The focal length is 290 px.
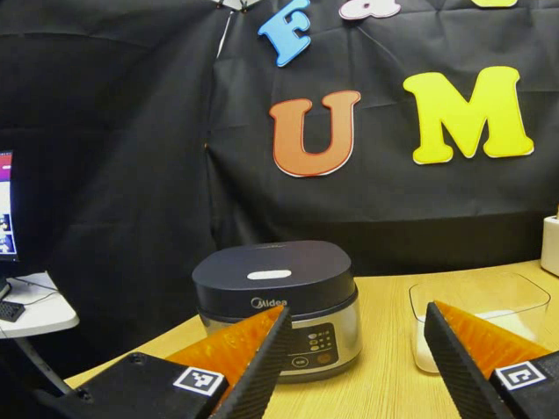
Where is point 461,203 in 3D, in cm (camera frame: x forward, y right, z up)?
(60.0, 46.1, 1.2)

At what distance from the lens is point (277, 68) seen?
92.6 cm

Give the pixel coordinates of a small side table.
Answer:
(29, 310)

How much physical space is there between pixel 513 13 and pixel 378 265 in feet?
3.289

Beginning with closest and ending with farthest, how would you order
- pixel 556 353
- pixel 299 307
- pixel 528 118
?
pixel 556 353, pixel 299 307, pixel 528 118

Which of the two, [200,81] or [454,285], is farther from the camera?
[200,81]

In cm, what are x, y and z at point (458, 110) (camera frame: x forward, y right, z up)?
(56.7, 44.9, 29.5)

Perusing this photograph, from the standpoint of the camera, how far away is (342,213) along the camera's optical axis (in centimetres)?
77.1

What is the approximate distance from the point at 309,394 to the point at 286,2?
140.8 cm

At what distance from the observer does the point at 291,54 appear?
89.0cm

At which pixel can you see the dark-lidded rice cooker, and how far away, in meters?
(277, 299), 0.269 meters

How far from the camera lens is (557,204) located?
0.440 metres

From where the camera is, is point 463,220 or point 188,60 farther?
point 188,60

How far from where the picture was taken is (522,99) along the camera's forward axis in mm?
452

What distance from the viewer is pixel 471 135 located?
0.559m

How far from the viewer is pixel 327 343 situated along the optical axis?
279 mm

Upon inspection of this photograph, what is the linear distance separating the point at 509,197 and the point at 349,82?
0.618 metres

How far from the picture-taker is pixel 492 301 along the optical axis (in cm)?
39.4

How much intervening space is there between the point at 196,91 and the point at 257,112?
305mm
